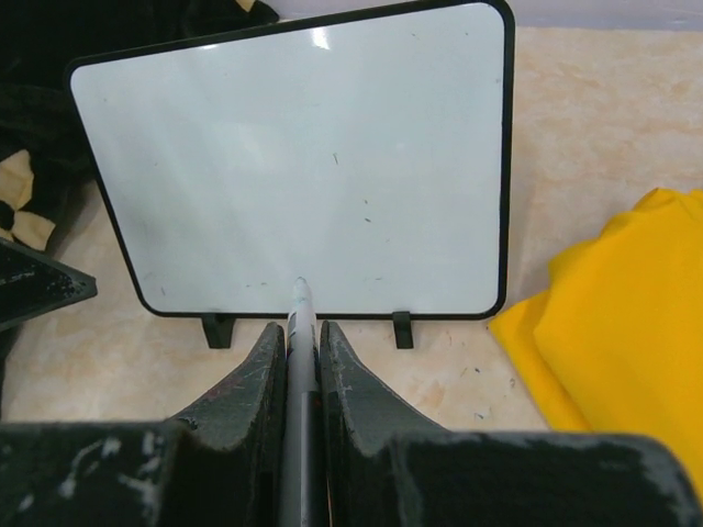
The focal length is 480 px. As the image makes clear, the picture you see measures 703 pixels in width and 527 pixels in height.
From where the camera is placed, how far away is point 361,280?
1.156ft

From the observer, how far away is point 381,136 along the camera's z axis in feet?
0.992

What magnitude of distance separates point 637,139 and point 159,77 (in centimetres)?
40.8

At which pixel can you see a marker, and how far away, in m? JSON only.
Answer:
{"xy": [300, 307], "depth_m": 0.171}

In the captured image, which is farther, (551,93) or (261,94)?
(551,93)

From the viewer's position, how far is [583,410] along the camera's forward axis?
0.301m

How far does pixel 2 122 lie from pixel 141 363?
0.263 metres

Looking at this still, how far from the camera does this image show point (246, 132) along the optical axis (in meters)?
0.316

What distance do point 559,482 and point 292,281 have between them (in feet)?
1.100

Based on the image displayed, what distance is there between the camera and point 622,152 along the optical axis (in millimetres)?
438

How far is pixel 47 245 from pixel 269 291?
0.922ft

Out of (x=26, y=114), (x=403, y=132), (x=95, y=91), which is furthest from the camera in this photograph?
(x=26, y=114)

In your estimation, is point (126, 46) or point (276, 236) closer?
point (276, 236)

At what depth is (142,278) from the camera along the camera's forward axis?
0.388 metres

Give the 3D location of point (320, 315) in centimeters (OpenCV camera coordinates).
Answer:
(-2.5, 4.1, 37.4)

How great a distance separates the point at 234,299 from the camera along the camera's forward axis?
0.381 meters

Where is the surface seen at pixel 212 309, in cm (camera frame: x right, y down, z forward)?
(-11.6, 3.8, 38.9)

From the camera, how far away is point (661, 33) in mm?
501
